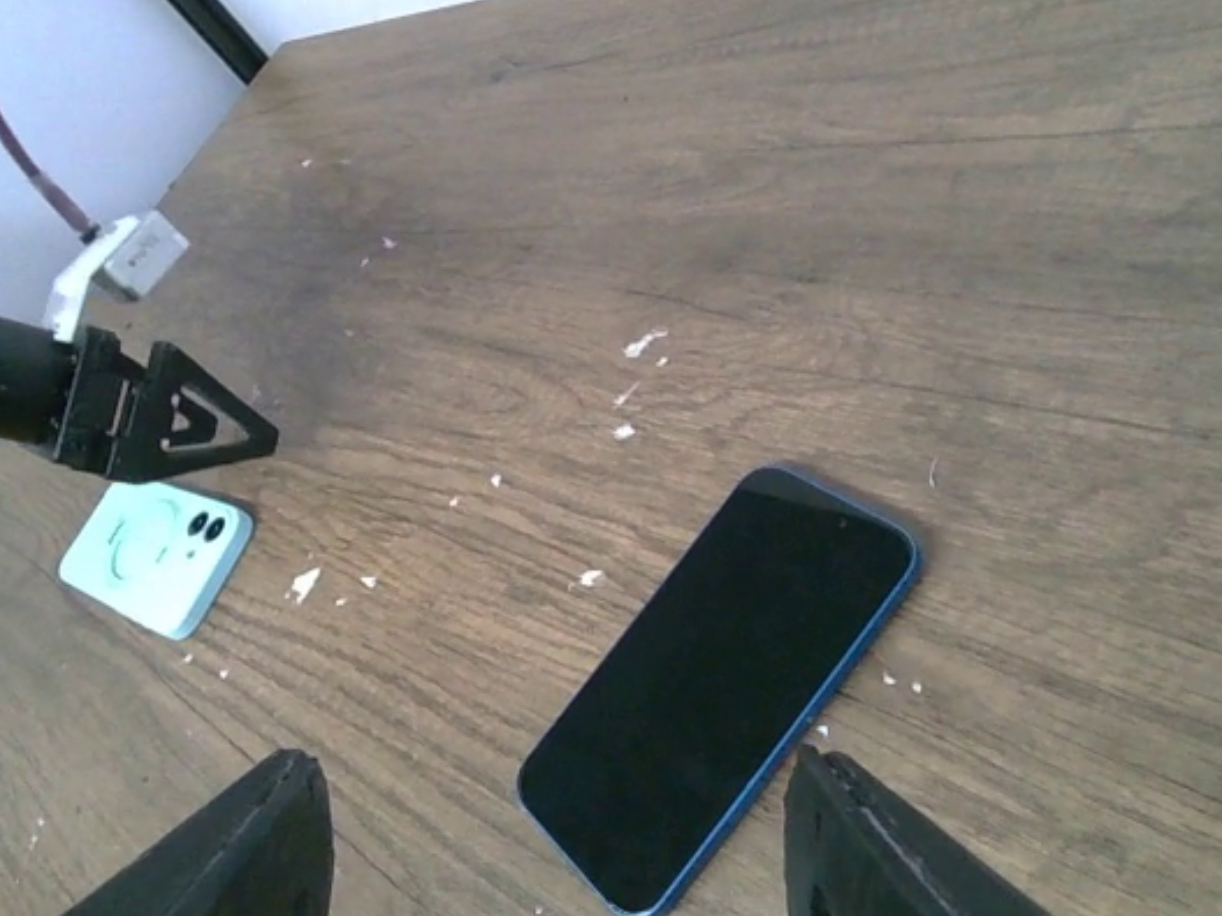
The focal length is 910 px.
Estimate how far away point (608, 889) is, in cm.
27.5
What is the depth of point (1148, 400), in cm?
27.2
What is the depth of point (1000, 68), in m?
0.373
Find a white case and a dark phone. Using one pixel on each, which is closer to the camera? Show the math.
White case: pixel (140, 560), depth ~ 50.6 cm
Dark phone: pixel (759, 624), depth ~ 29.3 cm
Depths: 29.3 < 50.6
Closer: dark phone
